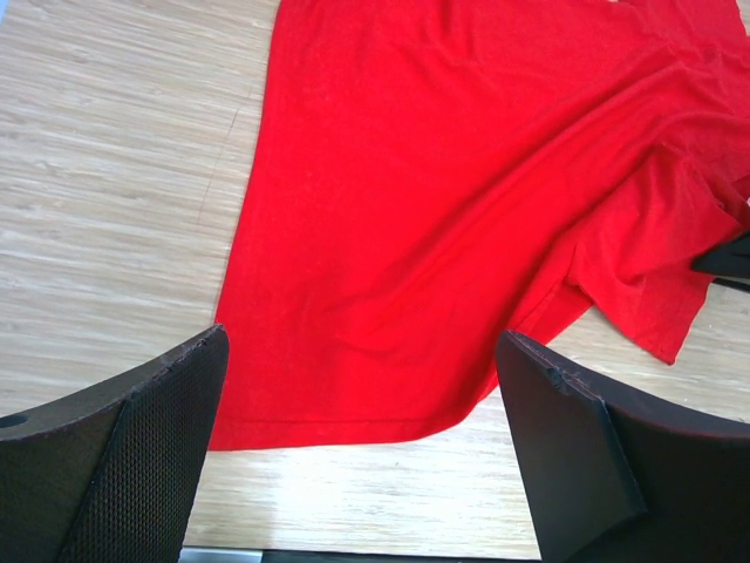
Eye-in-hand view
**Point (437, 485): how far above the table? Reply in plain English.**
It's 0.000 m up.

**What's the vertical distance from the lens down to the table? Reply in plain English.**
The camera is at 0.367 m.

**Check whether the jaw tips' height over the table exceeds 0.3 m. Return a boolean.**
False

